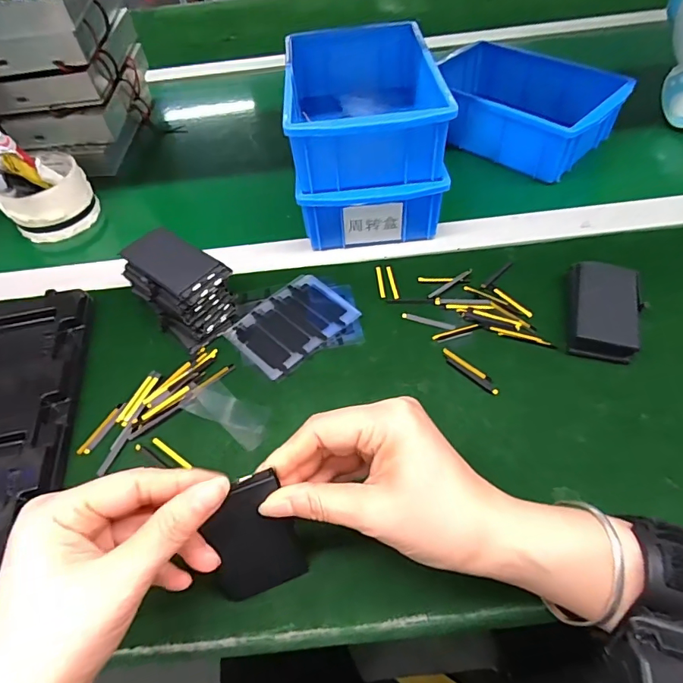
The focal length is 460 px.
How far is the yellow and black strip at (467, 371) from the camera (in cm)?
35.4
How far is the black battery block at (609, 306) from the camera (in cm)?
36.9
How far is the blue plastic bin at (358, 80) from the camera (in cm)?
43.1
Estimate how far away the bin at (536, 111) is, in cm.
52.6
